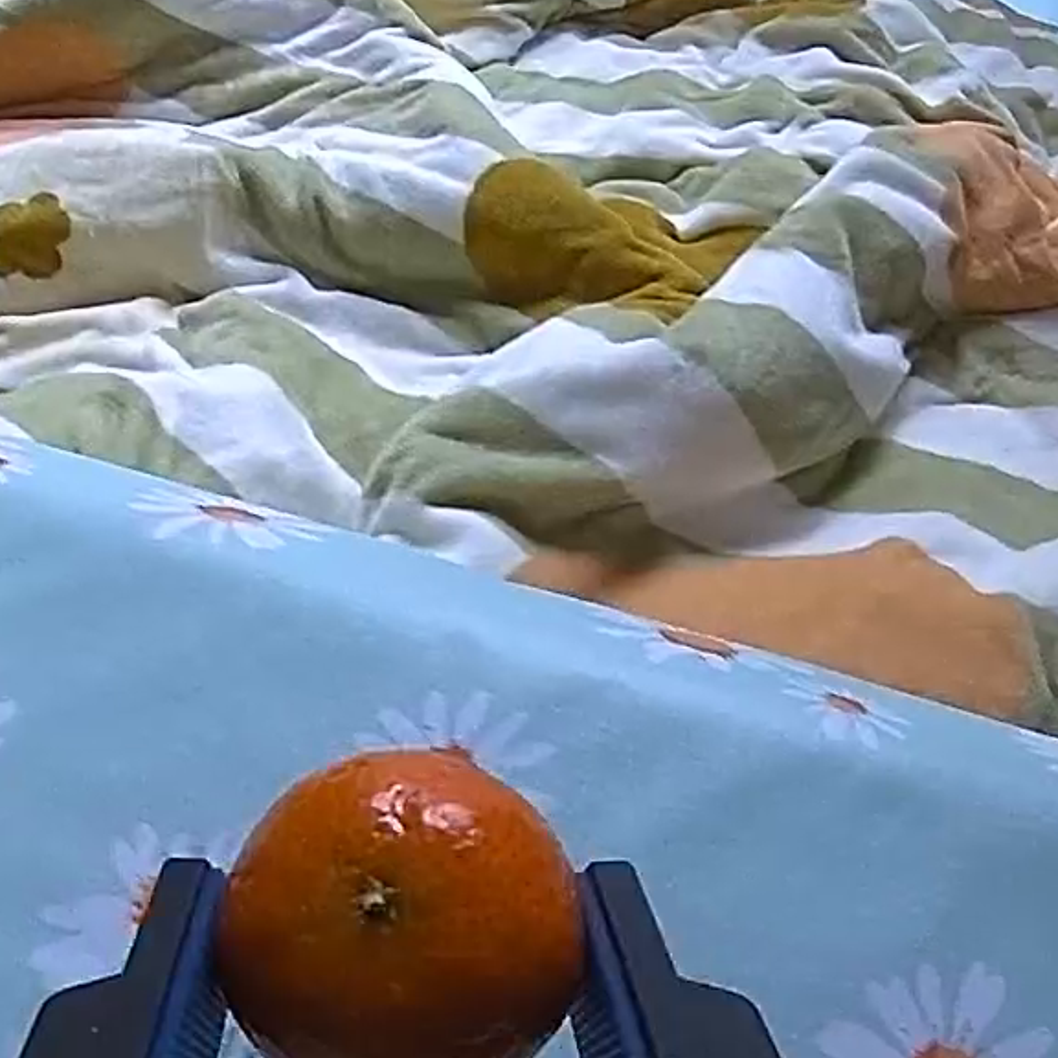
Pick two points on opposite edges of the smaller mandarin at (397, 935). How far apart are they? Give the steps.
Actual size: about 3.5 cm
Edges: (261, 1052), (539, 814)
Apparent size = sqrt((539 - 261)^2 + (1052 - 814)^2) = 366 px
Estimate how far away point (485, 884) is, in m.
0.098
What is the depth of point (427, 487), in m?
0.501
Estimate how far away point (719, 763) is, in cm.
28.1
